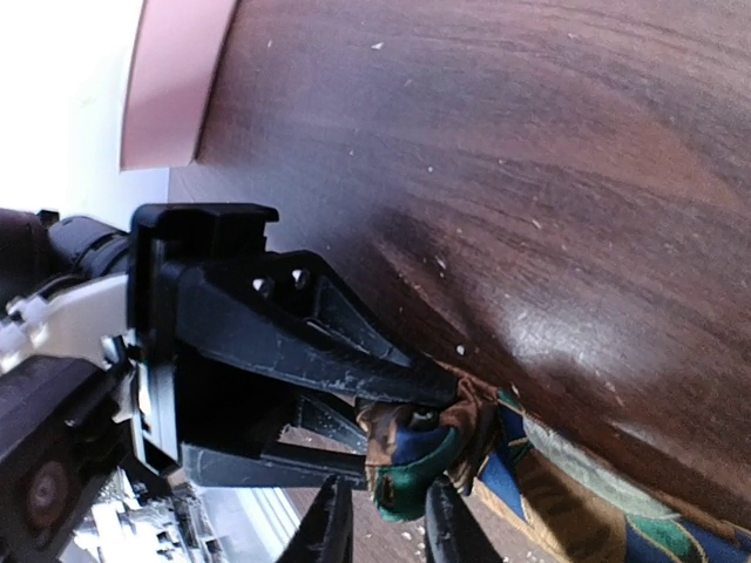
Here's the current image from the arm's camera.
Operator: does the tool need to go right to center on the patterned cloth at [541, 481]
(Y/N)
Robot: Y
